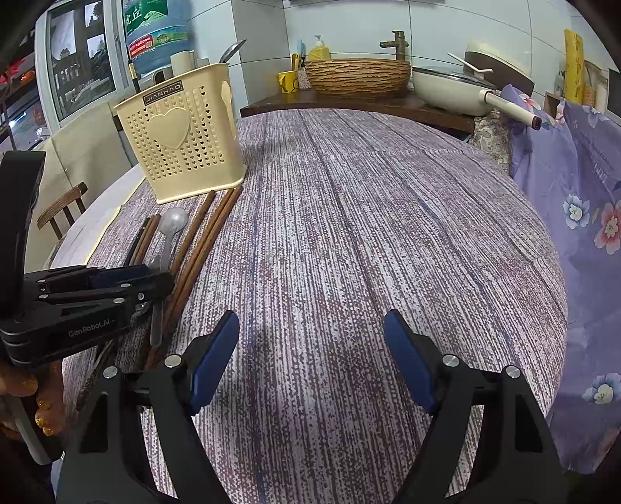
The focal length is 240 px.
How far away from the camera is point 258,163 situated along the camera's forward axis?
0.32m

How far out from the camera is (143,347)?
134 millimetres

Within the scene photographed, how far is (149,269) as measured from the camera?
0.18m

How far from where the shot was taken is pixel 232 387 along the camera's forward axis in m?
0.12

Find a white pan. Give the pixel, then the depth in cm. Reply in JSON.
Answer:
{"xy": [450, 89], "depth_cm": 45.0}

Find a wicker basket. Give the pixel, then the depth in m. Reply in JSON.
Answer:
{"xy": [357, 76], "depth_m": 0.562}

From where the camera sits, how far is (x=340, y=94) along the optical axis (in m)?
0.64

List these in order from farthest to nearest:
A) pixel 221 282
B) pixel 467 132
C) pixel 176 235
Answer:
1. pixel 467 132
2. pixel 176 235
3. pixel 221 282

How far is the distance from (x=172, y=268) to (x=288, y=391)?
146 mm

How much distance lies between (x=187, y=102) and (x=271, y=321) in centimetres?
23.2

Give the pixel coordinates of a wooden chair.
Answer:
(62,206)

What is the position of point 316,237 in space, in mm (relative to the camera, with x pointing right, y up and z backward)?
(4, 10, -199)

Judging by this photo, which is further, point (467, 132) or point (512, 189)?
point (467, 132)

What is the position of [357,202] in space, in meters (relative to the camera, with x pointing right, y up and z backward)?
(0.045, 0.046, -0.229)

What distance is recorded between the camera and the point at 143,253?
0.20 meters

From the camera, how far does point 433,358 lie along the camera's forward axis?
0.07 metres

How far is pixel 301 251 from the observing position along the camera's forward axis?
19.0 cm

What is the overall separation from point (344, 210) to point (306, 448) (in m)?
0.19

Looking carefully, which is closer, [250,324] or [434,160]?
[250,324]

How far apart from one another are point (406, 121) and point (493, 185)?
0.27 metres
